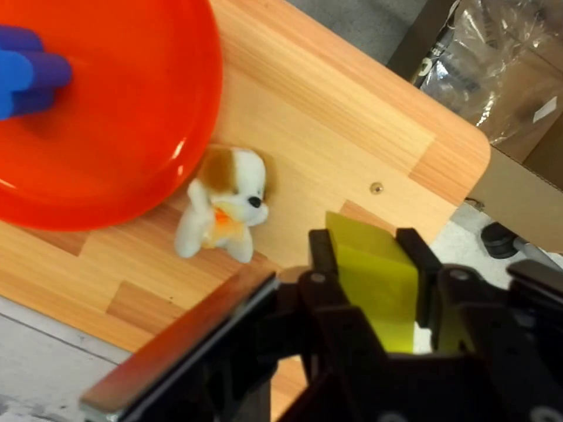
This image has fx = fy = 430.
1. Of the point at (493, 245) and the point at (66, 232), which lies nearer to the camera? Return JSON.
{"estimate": "point at (66, 232)"}
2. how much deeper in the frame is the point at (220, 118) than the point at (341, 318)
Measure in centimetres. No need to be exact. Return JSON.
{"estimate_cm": 16}
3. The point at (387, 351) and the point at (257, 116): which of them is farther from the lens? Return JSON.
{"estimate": "point at (257, 116)"}
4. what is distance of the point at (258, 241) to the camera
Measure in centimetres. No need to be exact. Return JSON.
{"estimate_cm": 28}
